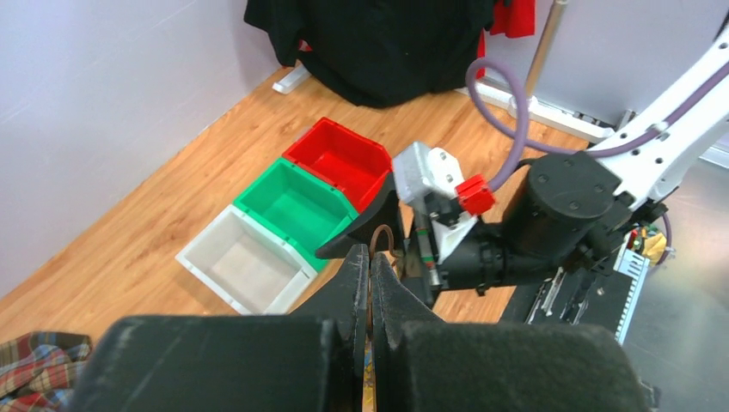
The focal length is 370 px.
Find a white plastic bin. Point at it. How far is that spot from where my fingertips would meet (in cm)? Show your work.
Where the fingertips would meet: at (369, 256), depth ≈ 14.9 cm
White plastic bin: at (239, 257), depth ≈ 64.6 cm
Forward = object depth − fingertip depth = 64.6 − 14.9 = 49.7 cm
Right of the fingertips ≈ -22.9 cm
Down from the fingertips ≈ 6.5 cm
Straight-line distance = √(forward² + right² + down²) = √(49.7² + (-22.9)² + 6.5²) = 55.1 cm
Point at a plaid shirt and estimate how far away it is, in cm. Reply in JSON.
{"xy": [44, 356], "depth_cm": 52.6}
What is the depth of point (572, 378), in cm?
3.1
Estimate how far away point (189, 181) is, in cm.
74.0
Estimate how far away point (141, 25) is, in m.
0.60
